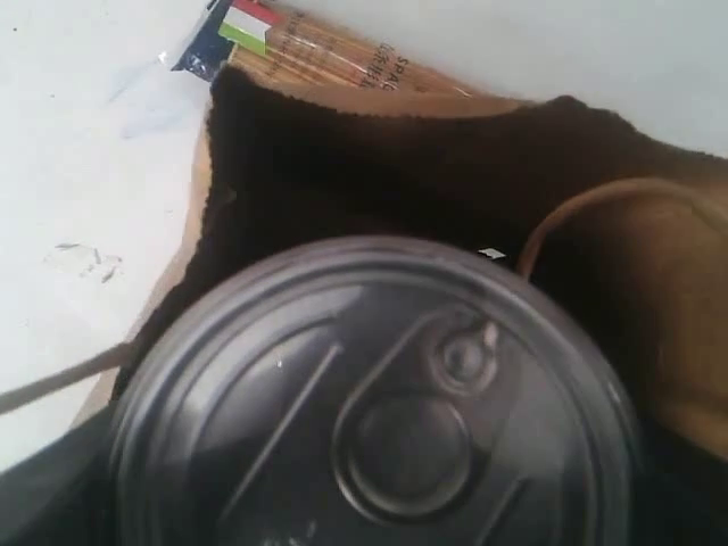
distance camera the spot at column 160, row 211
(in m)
Roughly 0.402m.
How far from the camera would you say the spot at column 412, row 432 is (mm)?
Roughly 78mm.
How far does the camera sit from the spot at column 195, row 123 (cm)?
Roughly 41.1cm.
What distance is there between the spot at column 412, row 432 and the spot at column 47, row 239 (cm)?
Roughly 40.6cm.
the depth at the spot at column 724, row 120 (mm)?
Roughly 416mm.
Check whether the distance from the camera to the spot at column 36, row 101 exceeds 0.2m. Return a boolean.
True
